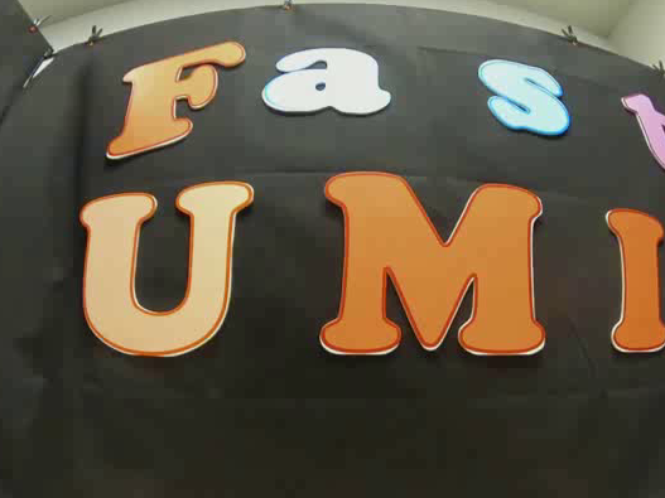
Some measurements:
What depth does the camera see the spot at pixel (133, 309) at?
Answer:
I'd estimate 556 mm.
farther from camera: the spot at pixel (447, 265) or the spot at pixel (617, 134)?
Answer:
The spot at pixel (617, 134), by depth.
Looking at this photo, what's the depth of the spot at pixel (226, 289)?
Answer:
That's 565 mm.
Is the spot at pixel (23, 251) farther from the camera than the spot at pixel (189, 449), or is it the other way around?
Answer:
The spot at pixel (23, 251).
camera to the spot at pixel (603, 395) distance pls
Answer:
The camera is 526 mm from the spot at pixel (603, 395).
